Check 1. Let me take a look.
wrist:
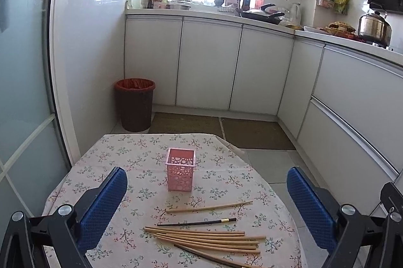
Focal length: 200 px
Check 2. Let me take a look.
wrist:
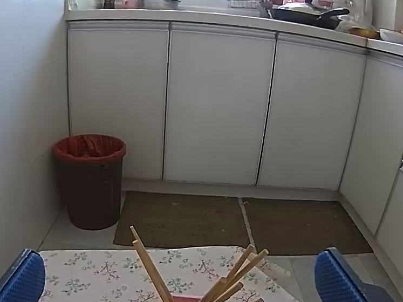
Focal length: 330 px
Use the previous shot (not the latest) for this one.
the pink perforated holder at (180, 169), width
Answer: About 70 mm
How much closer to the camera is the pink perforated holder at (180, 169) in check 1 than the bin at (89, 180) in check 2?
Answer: 621 mm
